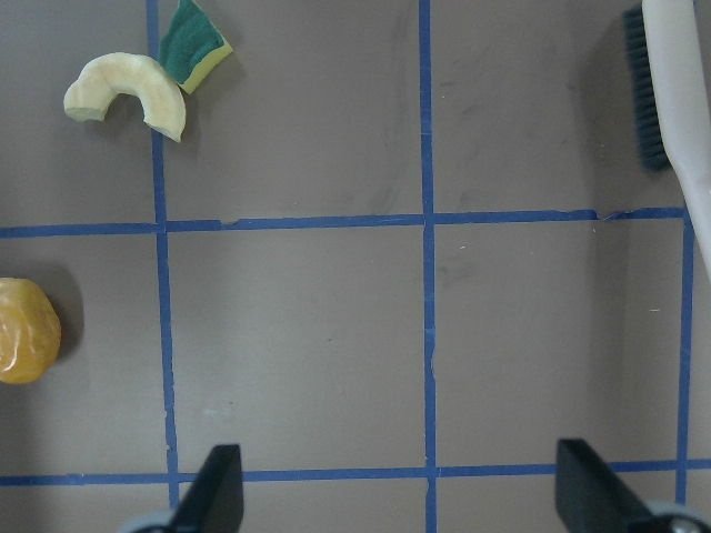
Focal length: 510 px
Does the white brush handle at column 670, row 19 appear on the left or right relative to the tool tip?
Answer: right
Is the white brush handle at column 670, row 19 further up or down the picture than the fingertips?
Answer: up
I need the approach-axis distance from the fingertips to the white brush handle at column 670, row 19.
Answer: 26.7 centimeters
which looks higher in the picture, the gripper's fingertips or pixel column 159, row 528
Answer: the gripper's fingertips
